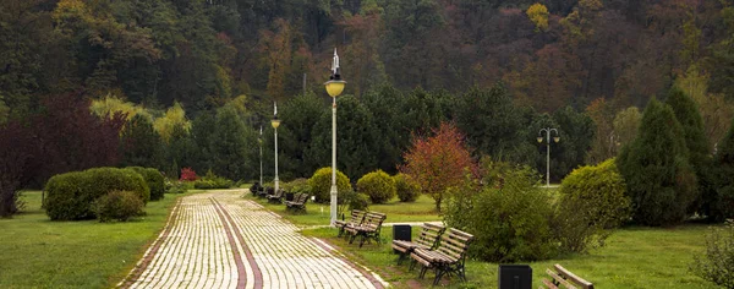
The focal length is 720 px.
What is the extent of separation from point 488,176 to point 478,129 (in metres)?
35.9

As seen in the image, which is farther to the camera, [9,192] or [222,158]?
[222,158]

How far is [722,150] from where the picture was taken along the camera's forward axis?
22.6 metres

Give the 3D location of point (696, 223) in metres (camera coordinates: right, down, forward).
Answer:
(10.41, 2.49, 22.70)

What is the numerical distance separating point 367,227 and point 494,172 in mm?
3148

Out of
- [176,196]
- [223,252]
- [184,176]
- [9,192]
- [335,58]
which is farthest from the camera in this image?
[184,176]

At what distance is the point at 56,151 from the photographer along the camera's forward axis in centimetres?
3238

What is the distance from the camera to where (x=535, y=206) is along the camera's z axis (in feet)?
44.6

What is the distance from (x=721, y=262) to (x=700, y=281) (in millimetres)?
1250

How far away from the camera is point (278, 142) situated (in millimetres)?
48656

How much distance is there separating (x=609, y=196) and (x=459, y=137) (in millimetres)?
16039

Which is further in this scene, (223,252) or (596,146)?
(596,146)

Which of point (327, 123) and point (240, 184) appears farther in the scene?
point (240, 184)

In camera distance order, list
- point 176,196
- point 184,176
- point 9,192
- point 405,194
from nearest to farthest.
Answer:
point 9,192 → point 405,194 → point 176,196 → point 184,176

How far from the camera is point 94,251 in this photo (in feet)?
49.3

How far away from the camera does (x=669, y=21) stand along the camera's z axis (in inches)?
3132

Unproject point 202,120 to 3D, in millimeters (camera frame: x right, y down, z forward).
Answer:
(-15570, -2257, 68062)

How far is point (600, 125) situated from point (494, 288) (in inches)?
1803

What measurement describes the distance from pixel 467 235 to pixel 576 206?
4381 millimetres

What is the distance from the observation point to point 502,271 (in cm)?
841

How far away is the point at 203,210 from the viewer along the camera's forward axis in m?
30.4

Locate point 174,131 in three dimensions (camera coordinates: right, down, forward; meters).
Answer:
(-18.48, -1.23, 69.00)

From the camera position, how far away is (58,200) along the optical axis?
2462 cm
